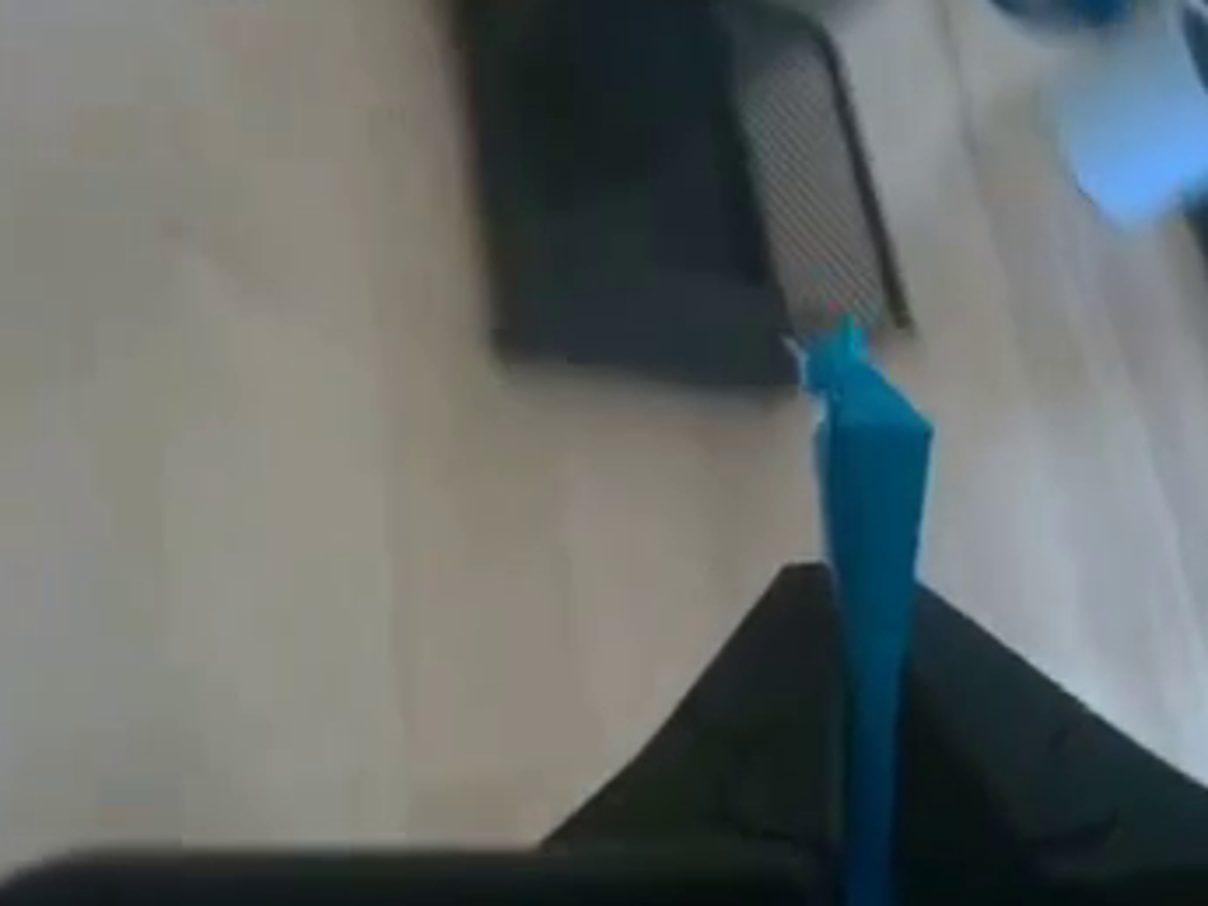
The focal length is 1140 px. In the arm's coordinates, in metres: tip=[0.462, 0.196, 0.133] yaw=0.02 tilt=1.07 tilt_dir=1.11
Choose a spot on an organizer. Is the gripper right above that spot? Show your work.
Organizer: at (621, 145)
Going straight down, the gripper lands at: (290, 865)
Error right in the image ≈ 0.051 m
Error up in the image ≈ 0.206 m
Image right, in the arm's axes = (cos(yaw), sin(yaw)) = (cos(0.02), sin(0.02)) = (1.000, 0.020)
Image up, in the arm's axes = (-sin(yaw), cos(yaw)) = (-0.020, 1.000)
Move = error right · image right + error up · image up = 0.051 · (1.000, 0.020) + 0.206 · (-0.020, 1.000) = (0.047, 0.207) m
New position = tip + move = (0.462, 0.196) + (0.047, 0.207) = (0.509, 0.403) m
Distance to move = √(0.047² + 0.207²) = 0.212 m
Lined up (within 0.02 m)? 0.212 ≥ 0.02, so no
